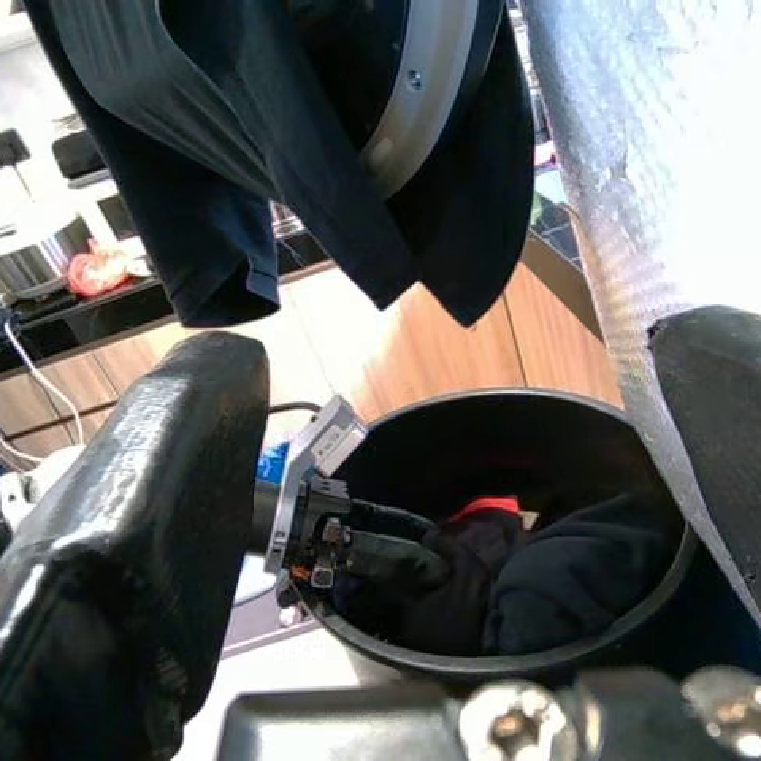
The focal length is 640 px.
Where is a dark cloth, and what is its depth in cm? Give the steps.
Pixel: (593, 563)
Edges: (487, 650), (652, 514)
Span in pixels = √((652 - 487)² + (650 - 514)²) = 214 px
True span ≈ 13.1 cm
Depth = focal length · true span / span in pixels = 640 · 13.1 / 214 = 39.2 cm
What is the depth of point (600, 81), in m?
0.272
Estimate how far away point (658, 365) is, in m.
0.097
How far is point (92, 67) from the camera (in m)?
0.475
